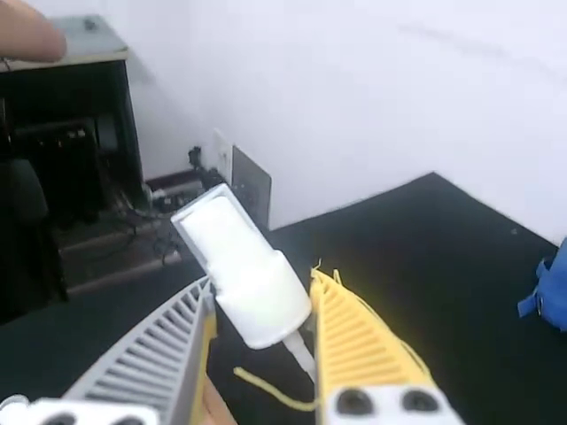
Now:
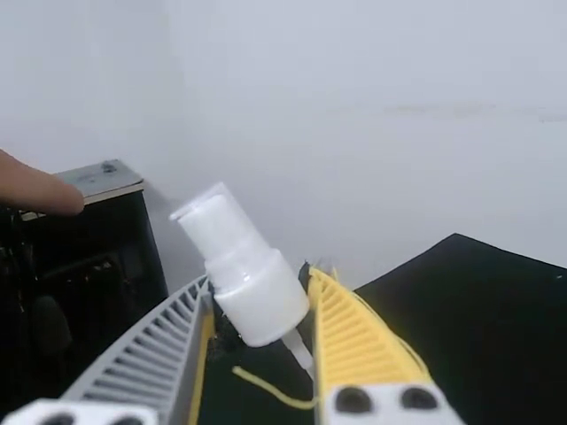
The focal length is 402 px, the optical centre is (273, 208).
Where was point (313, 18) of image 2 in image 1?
out of view
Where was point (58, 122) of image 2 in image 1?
out of view
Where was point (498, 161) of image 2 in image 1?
[491, 104]
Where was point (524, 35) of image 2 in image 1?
out of view
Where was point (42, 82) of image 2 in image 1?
out of view
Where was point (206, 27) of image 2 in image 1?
out of view
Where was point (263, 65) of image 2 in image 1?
out of view
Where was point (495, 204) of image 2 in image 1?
[476, 145]
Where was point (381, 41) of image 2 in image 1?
out of view
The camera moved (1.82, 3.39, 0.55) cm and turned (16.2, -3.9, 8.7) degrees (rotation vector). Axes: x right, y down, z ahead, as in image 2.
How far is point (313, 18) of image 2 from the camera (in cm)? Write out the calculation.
Match in image 1: out of view, so can't triangulate
Depth ≈ 72.4 cm
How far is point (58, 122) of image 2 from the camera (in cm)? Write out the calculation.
Match in image 1: out of view, so can't triangulate
Depth ≈ 117.5 cm
